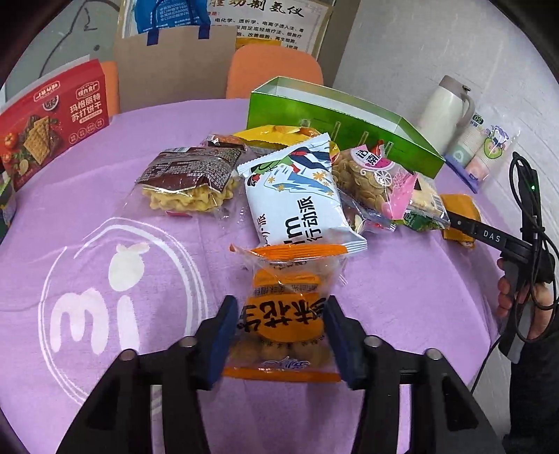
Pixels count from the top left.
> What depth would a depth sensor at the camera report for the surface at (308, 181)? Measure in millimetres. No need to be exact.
131 millimeters.
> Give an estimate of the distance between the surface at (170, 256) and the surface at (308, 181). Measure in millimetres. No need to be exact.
107 millimeters.
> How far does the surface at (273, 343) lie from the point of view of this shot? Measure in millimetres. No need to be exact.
101 millimeters.
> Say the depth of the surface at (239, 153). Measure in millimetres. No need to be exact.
194 millimeters.
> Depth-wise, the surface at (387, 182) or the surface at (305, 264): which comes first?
The surface at (305, 264).
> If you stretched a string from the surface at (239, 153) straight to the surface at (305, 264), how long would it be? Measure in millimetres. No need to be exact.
141 millimeters.
